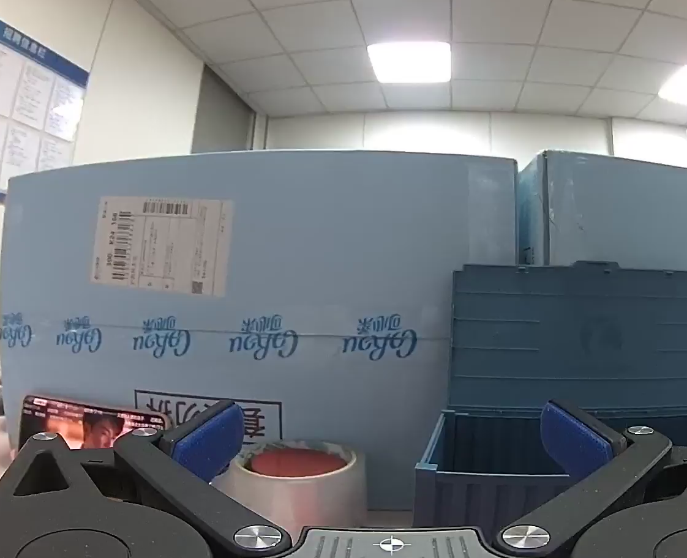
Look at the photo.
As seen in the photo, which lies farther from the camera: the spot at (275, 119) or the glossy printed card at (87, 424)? the spot at (275, 119)
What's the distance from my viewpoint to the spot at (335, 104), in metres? 4.022 metres
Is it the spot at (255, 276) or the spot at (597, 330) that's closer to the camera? the spot at (597, 330)
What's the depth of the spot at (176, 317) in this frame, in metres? 0.340 metres
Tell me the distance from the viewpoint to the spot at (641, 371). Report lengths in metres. 0.244 metres
